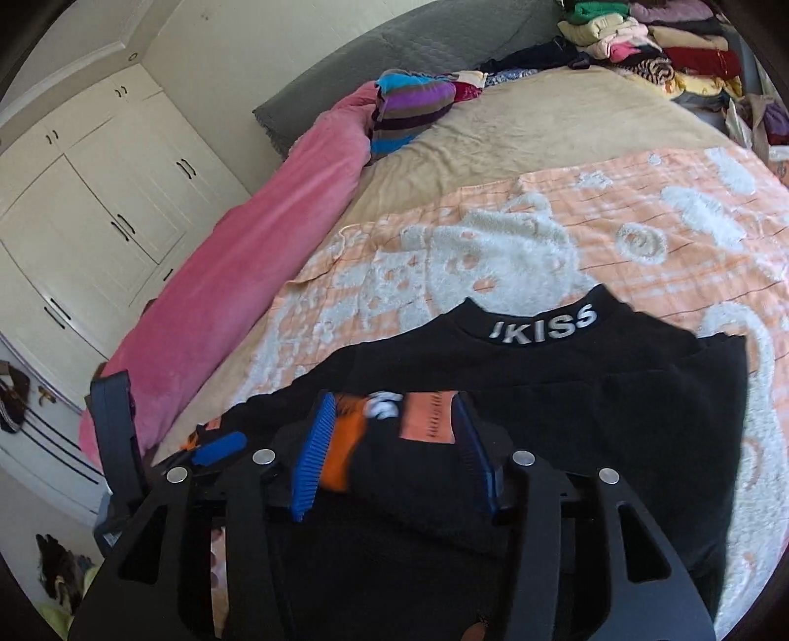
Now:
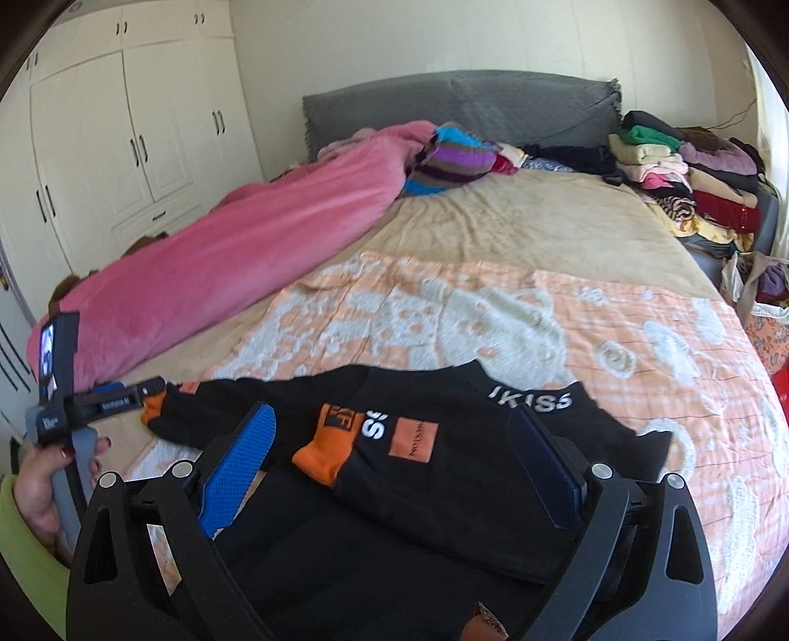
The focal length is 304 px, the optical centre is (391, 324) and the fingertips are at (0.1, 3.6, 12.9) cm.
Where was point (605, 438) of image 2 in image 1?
[656, 350]
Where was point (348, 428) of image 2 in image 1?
[350, 418]
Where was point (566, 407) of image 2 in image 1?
[590, 323]
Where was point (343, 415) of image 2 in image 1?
[344, 405]
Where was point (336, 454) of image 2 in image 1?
[343, 451]
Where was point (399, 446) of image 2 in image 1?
[415, 428]
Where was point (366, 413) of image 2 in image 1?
[368, 396]
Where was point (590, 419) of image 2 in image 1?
[629, 330]
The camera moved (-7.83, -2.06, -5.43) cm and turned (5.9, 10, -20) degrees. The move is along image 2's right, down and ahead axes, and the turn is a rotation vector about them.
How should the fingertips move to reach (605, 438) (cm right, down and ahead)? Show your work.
Match in image 1: (656, 350)
Lens distortion: too large to triangulate
Depth: about 23.9 cm
Right of the camera: about 22.0 cm
Down from the camera: about 11.8 cm
From the fingertips = (right, down, depth) - fingertips = (22.0, 11.8, 23.9) - (0.1, 3.6, 12.9) = (21.9, 8.2, 11.0) cm
Between the fingers? no
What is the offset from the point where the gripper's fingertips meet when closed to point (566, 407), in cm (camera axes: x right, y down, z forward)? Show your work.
Match in image 1: (590, 323)
Lens distortion: too large to triangulate
Depth: about 28.0 cm
Right of the camera: about 18.9 cm
Down from the camera: about 9.0 cm
From the fingertips = (right, down, depth) - fingertips = (18.9, 9.0, 28.0) - (0.1, 3.6, 12.9) = (18.8, 5.4, 15.1) cm
Between the fingers? no
